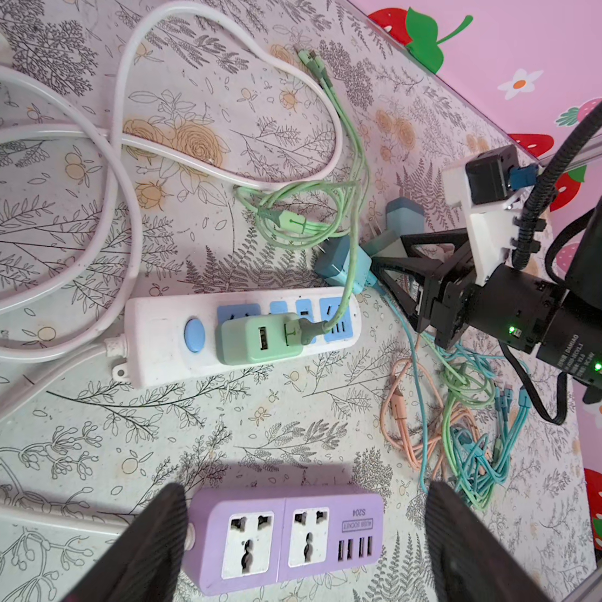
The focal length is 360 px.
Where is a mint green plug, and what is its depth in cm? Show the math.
Location: (254, 337)
Edges: (218, 344), (293, 334)
Span in the image = √((293 - 218)² + (344 - 334)²) = 76 px
Real span ≈ 4.7 cm
Distance = focal length · real span / span in the image = 360 · 4.7 / 76 = 22.3 cm
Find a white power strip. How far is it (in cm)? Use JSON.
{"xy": [170, 324], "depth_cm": 22.2}
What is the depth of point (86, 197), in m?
0.230
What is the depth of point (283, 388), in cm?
29.5
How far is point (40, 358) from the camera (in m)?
0.200
